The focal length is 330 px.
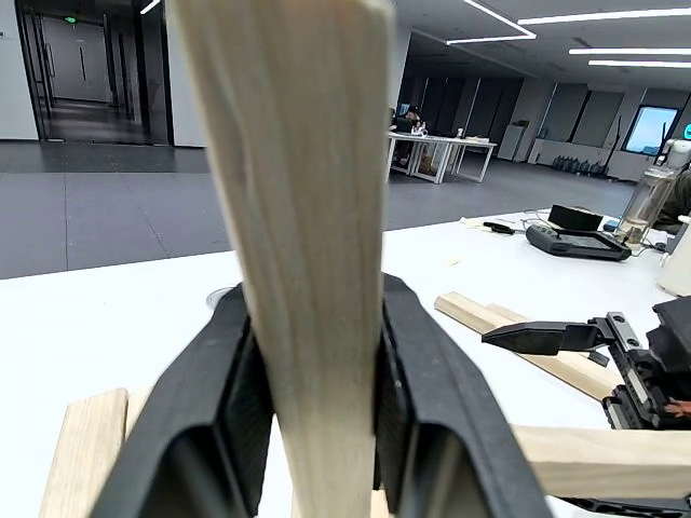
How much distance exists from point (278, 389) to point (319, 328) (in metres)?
0.02

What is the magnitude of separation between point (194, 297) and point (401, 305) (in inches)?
13.96

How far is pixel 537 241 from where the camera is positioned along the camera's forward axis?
2.514ft

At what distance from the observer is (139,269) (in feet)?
1.36

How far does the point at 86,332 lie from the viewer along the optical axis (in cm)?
30.0

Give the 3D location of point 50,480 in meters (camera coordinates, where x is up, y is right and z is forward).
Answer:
(-0.118, -0.162, 0.178)

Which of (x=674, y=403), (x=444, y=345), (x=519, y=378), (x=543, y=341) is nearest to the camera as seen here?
(x=444, y=345)

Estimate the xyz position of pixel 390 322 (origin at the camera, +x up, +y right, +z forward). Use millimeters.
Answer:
(-11, 10, 66)

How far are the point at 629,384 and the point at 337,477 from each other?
228mm

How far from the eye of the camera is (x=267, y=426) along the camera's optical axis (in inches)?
2.85

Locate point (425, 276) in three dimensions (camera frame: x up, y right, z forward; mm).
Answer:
(-10, 138, 528)

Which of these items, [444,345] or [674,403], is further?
[674,403]

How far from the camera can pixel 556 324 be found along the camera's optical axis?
24.6 centimetres

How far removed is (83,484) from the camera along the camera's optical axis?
0.578 ft

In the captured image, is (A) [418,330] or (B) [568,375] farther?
(B) [568,375]

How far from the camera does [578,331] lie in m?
0.24

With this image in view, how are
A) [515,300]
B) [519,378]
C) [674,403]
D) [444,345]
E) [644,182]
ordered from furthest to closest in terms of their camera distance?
[644,182] > [515,300] > [519,378] > [674,403] > [444,345]

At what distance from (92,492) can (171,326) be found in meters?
0.17

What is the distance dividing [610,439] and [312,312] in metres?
0.16

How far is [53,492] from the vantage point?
0.567 feet

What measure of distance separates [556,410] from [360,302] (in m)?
0.32

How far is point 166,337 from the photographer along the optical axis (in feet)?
1.02

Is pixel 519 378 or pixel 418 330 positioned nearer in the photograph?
pixel 418 330
